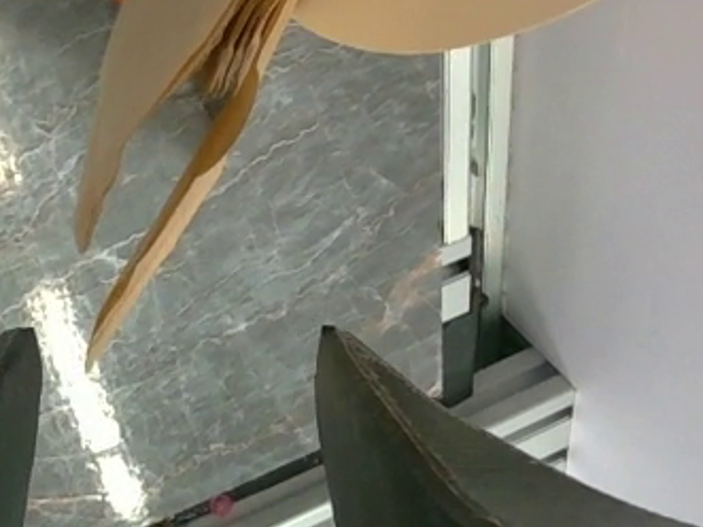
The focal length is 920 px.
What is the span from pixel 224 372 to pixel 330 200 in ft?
0.224

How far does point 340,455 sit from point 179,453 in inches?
7.81

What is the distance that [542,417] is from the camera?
1.360 ft

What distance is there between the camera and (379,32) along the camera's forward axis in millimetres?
197

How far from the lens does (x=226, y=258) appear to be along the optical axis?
10.73 inches

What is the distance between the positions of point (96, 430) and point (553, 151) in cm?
19.3

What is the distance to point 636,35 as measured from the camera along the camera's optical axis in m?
0.290

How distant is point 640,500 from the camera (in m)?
0.402

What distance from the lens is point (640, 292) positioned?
344 mm

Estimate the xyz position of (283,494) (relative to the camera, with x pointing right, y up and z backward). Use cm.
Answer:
(-2.8, -9.0, -36.2)

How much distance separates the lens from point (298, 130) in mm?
259

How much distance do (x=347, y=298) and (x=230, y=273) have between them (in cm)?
4.9

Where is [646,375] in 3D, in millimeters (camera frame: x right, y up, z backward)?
(106, -41, -360)

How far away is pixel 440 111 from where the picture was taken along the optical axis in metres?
0.294

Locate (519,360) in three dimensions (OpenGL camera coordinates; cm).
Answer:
(7.2, -4.3, -42.5)

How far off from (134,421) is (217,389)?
0.097ft

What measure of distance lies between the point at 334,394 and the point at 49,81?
0.403 feet

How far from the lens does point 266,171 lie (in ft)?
0.858
